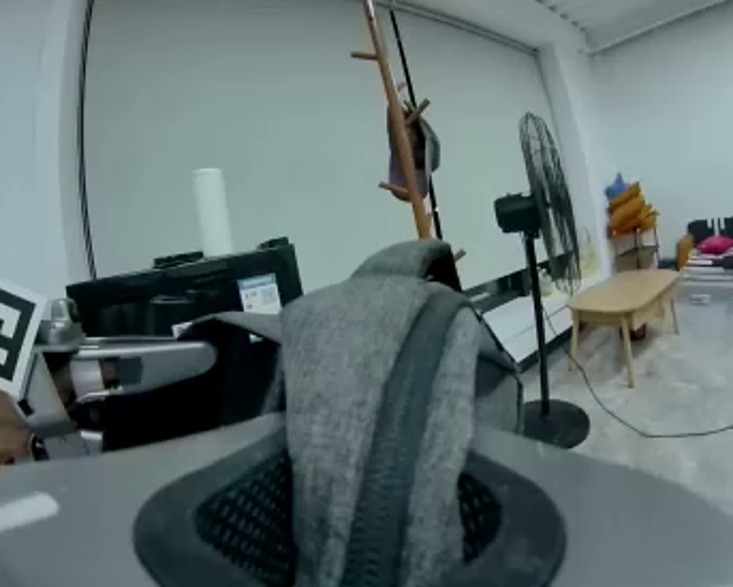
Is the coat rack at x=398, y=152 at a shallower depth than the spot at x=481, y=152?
Yes
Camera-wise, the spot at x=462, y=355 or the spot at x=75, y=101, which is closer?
The spot at x=462, y=355 is nearer the lens.
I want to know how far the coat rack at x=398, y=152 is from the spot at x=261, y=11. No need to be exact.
I'd say 1322 mm.
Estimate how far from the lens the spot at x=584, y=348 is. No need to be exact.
2169 mm, roughly.
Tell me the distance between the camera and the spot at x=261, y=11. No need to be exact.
Around 1236 mm.
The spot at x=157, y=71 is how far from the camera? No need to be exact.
Roughly 1060 mm from the viewpoint.
